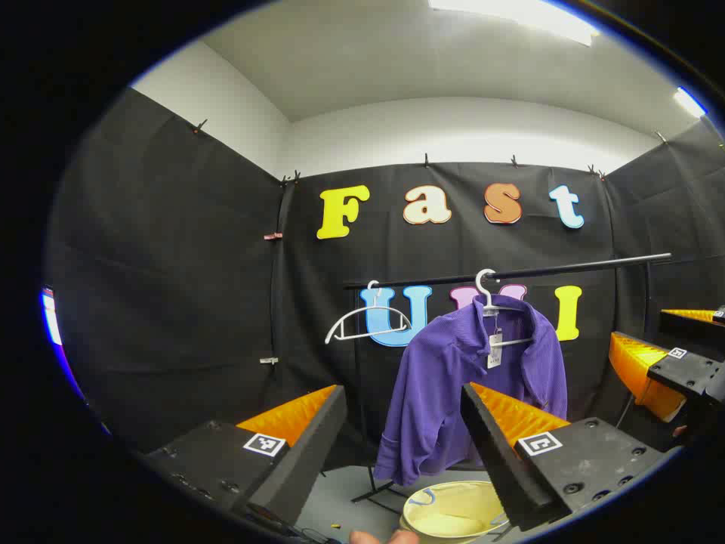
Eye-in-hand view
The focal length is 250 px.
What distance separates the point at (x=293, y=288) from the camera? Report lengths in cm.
Somewhere near 121.3 centimetres.
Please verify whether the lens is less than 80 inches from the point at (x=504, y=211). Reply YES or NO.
YES
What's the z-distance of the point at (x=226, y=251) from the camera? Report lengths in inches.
37.5 inches from the camera.
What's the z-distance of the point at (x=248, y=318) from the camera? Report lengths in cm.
103.0 centimetres, roughly.
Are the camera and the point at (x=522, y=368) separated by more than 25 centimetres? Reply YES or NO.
YES
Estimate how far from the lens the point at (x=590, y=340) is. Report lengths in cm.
The point at (x=590, y=340) sits about 69.9 centimetres away.
